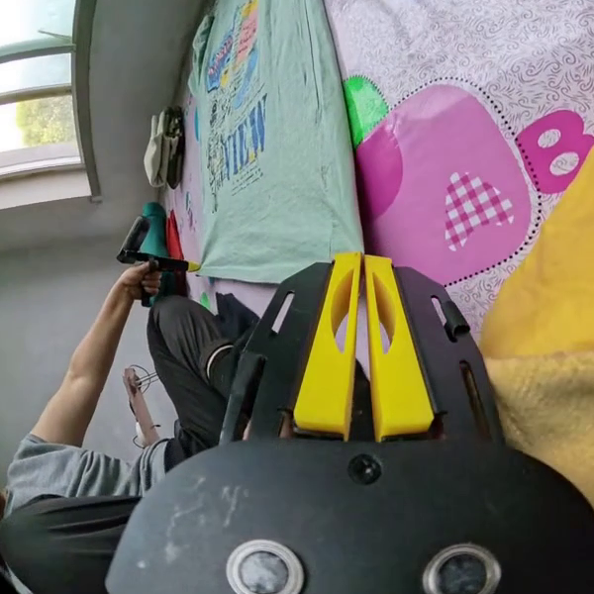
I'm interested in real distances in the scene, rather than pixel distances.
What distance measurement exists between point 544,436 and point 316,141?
0.297 metres

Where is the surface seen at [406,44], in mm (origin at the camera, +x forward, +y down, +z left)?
(146, -195, -74)

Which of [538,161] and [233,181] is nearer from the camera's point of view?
[538,161]

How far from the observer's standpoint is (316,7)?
20.9cm

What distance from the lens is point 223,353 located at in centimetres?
57.9

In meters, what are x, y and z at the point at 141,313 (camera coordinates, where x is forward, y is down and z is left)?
(2.304, 0.175, 1.365)

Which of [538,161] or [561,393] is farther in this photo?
[538,161]

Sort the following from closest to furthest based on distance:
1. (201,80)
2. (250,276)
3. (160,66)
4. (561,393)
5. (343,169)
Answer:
(561,393) < (343,169) < (250,276) < (201,80) < (160,66)

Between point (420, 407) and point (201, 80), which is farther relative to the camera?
point (201, 80)

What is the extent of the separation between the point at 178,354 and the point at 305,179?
0.512m

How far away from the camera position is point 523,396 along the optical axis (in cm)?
6.8

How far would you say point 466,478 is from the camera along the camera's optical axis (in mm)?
42

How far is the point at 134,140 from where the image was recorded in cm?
132.7

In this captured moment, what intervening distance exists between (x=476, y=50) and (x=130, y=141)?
5.833 feet

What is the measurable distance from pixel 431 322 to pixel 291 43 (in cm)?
38.0

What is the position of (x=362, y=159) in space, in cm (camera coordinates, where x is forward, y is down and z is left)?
(21.7, -11.9, -5.4)

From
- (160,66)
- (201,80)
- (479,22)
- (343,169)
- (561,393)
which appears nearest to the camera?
(561,393)

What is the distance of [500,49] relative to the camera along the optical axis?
0.307ft

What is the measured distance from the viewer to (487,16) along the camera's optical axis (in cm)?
8.9

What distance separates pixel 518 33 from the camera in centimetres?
7.9

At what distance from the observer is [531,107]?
9.4 centimetres

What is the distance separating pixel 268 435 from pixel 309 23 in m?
0.376

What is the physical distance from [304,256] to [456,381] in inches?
10.67
